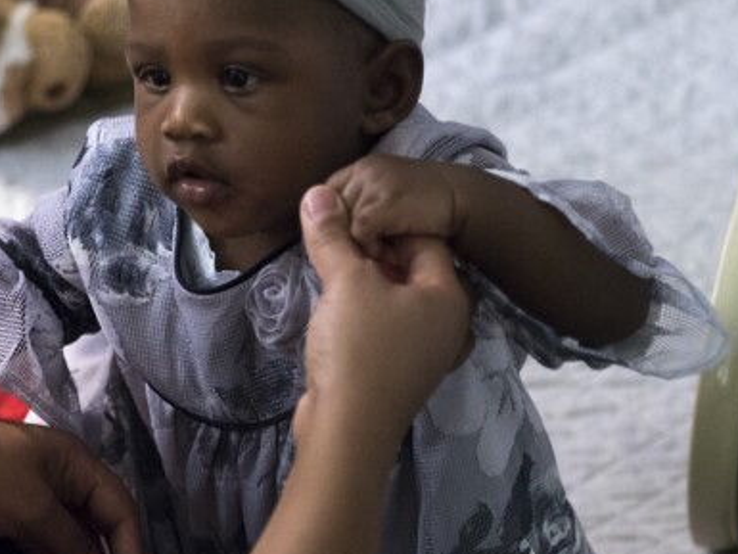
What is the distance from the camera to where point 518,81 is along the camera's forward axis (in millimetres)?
1721

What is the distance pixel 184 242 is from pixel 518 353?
0.63ft

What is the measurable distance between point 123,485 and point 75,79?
0.75 metres

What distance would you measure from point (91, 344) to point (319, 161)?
24 centimetres

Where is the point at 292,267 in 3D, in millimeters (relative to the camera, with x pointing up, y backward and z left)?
(5, -890, 39)

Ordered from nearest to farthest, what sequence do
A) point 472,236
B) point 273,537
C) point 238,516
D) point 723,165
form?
point 273,537, point 472,236, point 238,516, point 723,165

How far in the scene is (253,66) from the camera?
84 centimetres

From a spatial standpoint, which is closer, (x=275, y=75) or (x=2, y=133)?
(x=275, y=75)

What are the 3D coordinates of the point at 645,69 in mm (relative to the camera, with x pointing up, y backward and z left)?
(202, -1716, -268)

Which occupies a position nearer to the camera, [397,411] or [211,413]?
[397,411]

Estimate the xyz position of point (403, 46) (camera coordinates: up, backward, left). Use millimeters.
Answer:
(116, -874, -17)

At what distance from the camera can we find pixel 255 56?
835 mm

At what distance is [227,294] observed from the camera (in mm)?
900

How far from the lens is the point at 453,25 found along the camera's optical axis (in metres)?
1.78

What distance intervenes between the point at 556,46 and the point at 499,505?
916 millimetres

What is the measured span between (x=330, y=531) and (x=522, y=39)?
115cm

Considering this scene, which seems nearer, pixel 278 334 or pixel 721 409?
pixel 278 334

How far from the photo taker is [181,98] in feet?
2.76

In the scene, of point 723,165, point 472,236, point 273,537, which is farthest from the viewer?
point 723,165

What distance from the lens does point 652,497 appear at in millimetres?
1311

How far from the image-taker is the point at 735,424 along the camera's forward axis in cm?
114

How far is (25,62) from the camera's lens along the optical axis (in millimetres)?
1614

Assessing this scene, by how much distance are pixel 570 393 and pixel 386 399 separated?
699 millimetres
